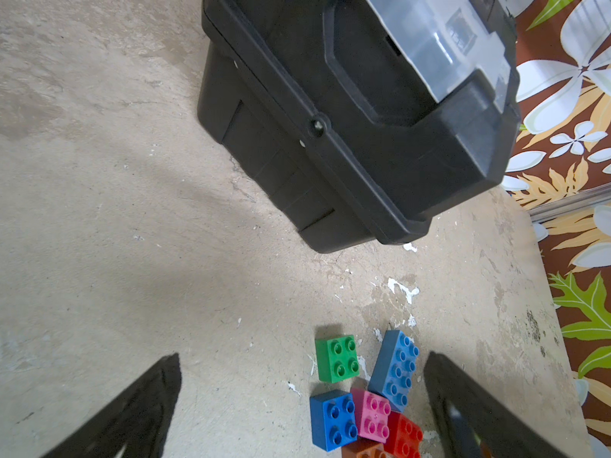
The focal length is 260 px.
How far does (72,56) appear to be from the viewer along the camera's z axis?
0.643ft

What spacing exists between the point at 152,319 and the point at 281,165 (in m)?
0.141

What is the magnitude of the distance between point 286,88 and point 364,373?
0.249 metres

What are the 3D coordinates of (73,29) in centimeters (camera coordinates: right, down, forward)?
(-18.4, -14.8, 20.2)

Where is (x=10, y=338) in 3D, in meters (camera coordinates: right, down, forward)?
(-0.158, 0.055, 0.139)

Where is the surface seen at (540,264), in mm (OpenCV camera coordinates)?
(604, 85, 660)

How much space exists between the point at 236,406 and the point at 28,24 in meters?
0.301

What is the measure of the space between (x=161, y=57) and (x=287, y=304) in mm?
244

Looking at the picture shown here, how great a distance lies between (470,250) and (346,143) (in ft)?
1.368

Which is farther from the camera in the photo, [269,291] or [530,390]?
[530,390]

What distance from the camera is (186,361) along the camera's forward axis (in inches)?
7.05

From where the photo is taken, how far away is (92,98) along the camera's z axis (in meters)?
0.195

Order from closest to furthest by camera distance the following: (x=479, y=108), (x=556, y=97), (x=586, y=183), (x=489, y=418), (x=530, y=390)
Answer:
1. (x=489, y=418)
2. (x=479, y=108)
3. (x=530, y=390)
4. (x=556, y=97)
5. (x=586, y=183)

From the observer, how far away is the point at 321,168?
177 millimetres

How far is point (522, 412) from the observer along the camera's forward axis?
0.401 m

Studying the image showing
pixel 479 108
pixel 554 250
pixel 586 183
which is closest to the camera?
pixel 479 108

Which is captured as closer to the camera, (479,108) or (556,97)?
(479,108)

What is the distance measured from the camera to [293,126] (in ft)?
0.545

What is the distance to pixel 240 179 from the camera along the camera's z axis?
0.245m

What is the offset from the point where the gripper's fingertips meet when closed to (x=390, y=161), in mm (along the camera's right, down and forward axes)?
(51, -88, 60)

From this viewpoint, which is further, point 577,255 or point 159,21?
point 577,255

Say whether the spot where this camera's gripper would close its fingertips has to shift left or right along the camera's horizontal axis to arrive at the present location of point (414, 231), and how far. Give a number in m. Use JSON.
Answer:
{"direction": "right", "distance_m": 0.076}

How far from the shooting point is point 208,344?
0.622 ft

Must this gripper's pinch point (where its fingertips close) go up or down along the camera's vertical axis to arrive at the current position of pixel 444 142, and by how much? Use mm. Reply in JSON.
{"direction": "up", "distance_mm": 92}

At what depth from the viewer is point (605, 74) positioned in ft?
1.534

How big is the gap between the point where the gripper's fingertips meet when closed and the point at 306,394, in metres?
0.148

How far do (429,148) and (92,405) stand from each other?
233 millimetres
